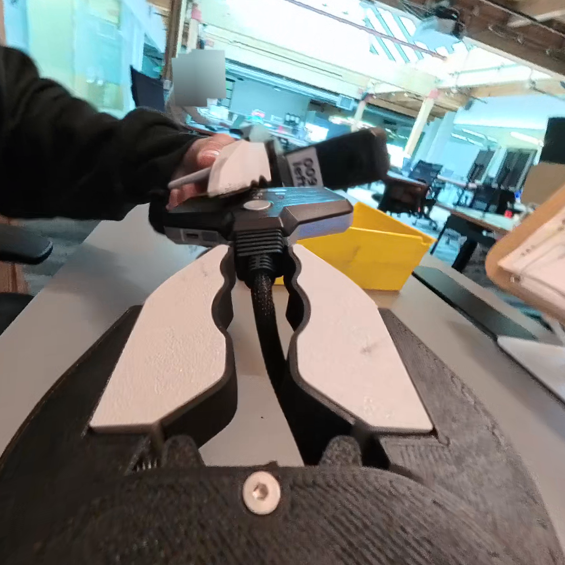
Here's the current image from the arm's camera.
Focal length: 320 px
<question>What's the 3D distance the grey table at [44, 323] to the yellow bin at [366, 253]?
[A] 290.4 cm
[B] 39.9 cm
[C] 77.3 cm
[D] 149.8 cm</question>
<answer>[B] 39.9 cm</answer>
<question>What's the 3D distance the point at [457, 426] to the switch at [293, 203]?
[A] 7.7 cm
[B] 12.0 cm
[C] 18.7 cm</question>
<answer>[B] 12.0 cm</answer>
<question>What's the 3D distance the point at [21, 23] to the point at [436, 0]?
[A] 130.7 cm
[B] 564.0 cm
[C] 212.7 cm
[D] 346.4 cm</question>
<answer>[B] 564.0 cm</answer>
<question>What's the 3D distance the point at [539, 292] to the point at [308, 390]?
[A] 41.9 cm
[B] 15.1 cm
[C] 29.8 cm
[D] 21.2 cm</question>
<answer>[A] 41.9 cm</answer>
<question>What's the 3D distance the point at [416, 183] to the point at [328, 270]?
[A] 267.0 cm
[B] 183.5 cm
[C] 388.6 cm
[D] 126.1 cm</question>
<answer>[C] 388.6 cm</answer>
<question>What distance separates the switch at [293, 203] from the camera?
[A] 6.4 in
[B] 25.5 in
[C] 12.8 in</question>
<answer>[A] 6.4 in</answer>
